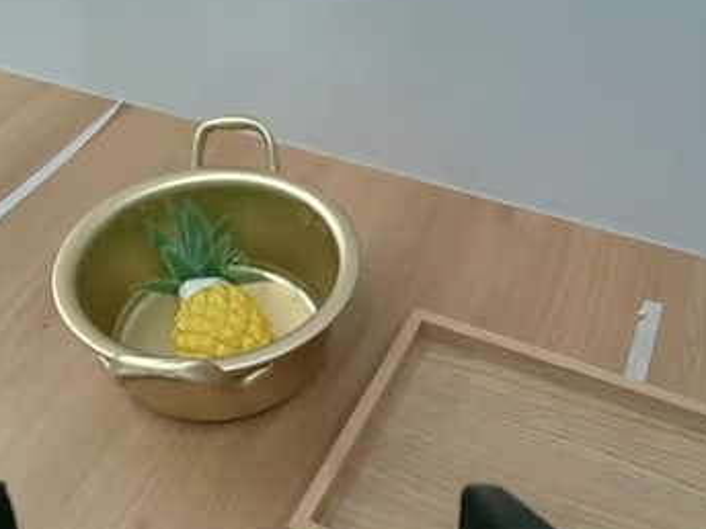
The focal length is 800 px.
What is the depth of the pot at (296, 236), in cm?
48.7
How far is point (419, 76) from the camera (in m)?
0.543
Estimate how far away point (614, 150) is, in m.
0.515
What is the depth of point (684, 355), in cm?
47.5
